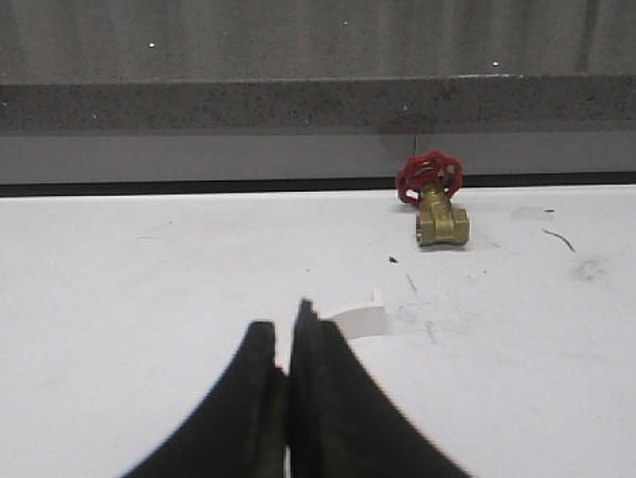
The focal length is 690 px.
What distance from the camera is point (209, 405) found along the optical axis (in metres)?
0.093

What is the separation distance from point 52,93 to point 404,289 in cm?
30.8

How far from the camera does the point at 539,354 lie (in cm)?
39.3

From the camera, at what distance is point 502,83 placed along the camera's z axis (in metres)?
0.537

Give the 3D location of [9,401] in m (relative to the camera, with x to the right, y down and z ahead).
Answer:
(-0.159, 0.084, 0.358)

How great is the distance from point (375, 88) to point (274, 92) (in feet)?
0.260

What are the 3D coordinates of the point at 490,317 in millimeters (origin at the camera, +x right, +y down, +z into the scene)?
(103, 47, 423)

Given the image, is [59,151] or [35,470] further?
[59,151]

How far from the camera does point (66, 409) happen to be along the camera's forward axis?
0.352 metres

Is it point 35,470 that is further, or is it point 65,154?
point 65,154

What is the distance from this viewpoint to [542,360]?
0.389 m

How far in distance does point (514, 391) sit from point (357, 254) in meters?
0.157

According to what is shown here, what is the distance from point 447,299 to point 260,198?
7.63 inches

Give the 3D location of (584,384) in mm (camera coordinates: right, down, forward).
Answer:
(139, 76, 372)

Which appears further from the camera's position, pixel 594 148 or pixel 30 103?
pixel 594 148

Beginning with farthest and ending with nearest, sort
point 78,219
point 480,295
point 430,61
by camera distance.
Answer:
point 430,61, point 78,219, point 480,295

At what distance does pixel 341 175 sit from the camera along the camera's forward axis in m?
0.577

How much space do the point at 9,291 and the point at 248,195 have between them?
0.201m

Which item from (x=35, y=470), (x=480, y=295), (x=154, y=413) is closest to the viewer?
(x=35, y=470)

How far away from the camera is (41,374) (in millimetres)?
376

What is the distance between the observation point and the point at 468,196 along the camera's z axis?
568 millimetres

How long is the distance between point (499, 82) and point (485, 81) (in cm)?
1.1

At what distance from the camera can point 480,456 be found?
1.078 feet
